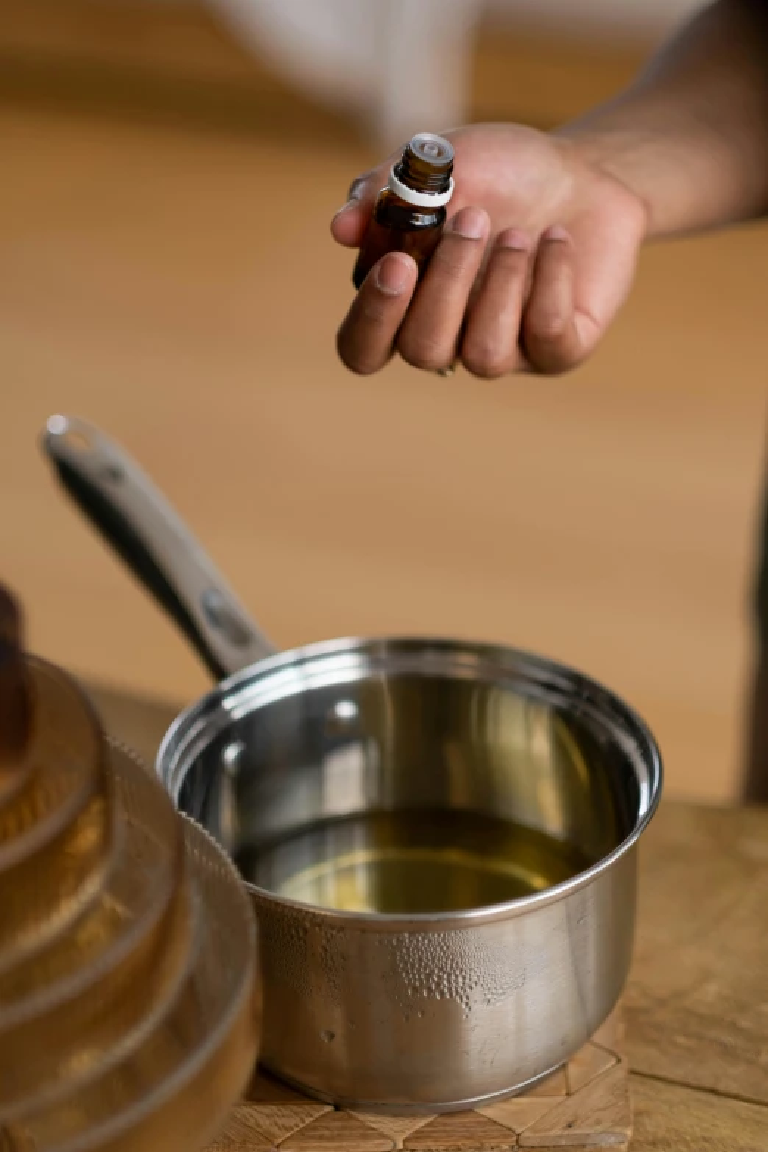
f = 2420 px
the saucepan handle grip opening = 25 millimetres
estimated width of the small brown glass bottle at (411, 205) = 23 millimetres
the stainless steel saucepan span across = 139 millimetres
